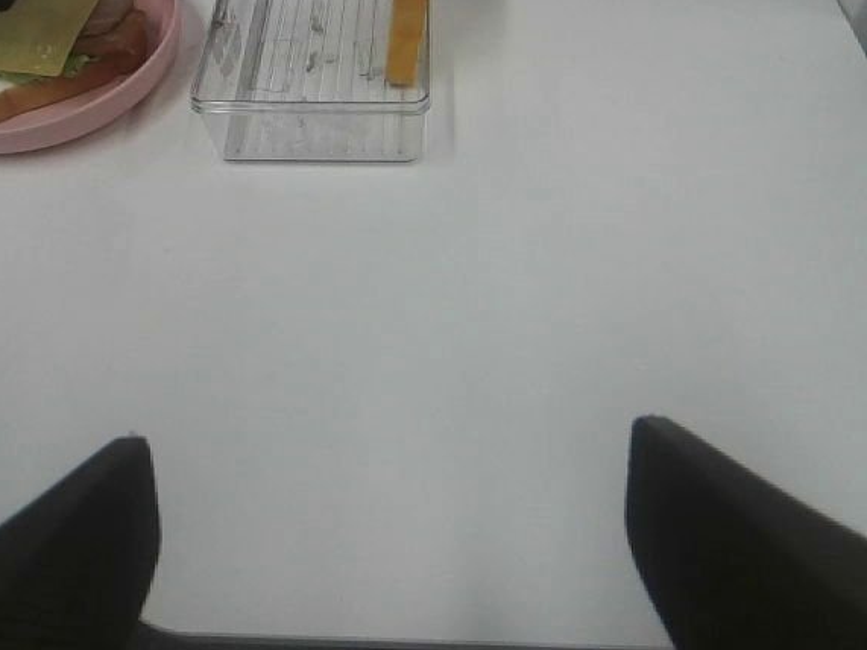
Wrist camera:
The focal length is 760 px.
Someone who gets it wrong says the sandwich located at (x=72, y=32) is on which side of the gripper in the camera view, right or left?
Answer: right
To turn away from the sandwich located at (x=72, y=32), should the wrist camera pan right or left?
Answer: right
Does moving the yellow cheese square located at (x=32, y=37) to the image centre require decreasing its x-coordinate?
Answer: no
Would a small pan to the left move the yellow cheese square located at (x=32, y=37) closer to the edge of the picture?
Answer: no
